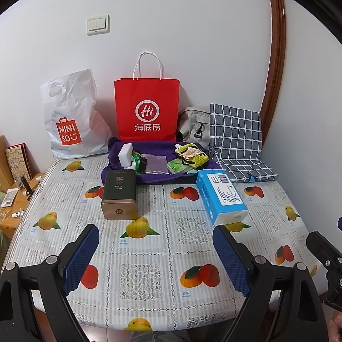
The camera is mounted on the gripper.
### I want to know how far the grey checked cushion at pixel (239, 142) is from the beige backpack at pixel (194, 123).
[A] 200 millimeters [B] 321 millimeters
A

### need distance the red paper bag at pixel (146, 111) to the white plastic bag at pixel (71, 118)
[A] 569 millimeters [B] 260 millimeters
B

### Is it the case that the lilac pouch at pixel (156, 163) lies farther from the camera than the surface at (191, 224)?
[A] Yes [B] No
A

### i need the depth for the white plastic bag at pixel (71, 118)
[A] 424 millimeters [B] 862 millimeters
A

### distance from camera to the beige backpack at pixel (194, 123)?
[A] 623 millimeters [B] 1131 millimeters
A

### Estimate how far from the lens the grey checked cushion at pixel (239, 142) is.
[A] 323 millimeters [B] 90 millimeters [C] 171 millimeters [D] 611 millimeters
D

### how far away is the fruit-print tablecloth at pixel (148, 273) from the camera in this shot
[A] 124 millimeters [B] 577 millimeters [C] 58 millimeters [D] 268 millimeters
D

